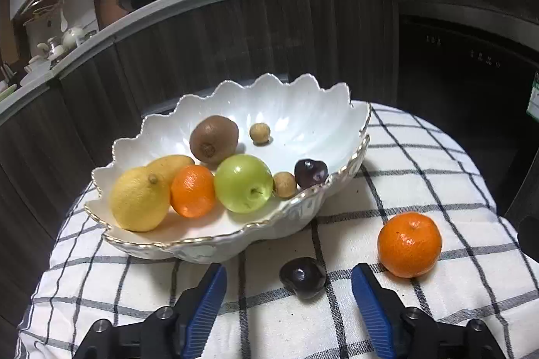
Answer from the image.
In a depth map from this camera where larger values mean farther, would the kiwi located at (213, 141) have a larger value than the small orange located at (410, 238)?
a) yes b) no
a
If the small orange located at (410, 238) were nudged slightly to the left from the camera's view, would the small orange located at (410, 238) and the kiwi end up closer together or further apart?
a) further apart b) closer together
b
Is this statement false or true: the green apple is not to the right of the small orange located at (410, 238)?
a) true b) false
a
If the rule is 'grab the small orange located at (410, 238) unless it is closer to the camera than the kiwi', should the small orange located at (410, 238) be grabbed?
a) no b) yes
a
